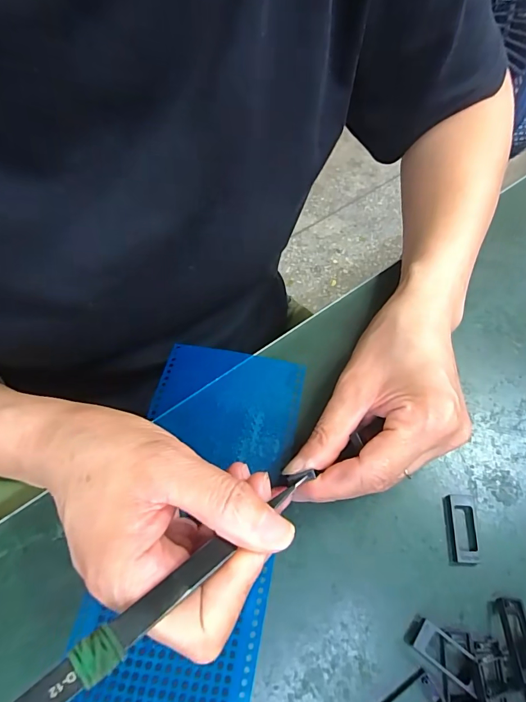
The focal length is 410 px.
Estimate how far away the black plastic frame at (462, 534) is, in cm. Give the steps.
Opposite edges: (457, 494), (464, 565)
Actual size ~ 4.1 cm
Size in the image = sqrt((464 - 457)**2 + (565 - 494)**2) = 71 px
Depth = focal length * actual size / size in the image = 410 * 4.1 / 71 = 23.7 cm
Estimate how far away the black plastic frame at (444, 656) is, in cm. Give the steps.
Opposite edges: (404, 634), (476, 691)
Actual size ~ 4.5 cm
Size in the image = sqrt((476 - 404)**2 + (691 - 634)**2) = 92 px
Depth = focal length * actual size / size in the image = 410 * 4.5 / 92 = 20.1 cm
